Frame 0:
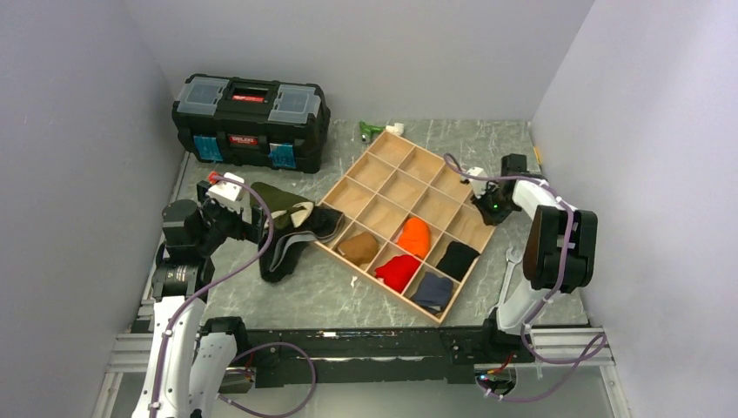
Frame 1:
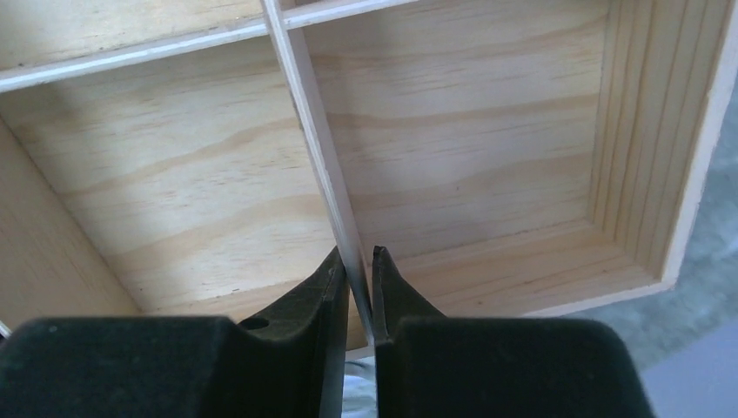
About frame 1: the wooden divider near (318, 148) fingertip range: 56 mm
